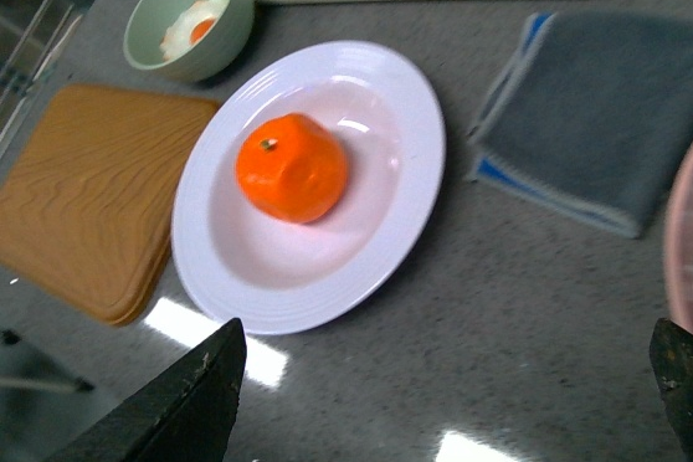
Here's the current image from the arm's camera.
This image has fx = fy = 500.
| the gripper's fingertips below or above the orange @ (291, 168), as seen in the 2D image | below |
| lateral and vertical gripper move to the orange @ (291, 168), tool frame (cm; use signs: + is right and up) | (-7.8, -6.1) |
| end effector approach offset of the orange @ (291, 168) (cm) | 21.9 |
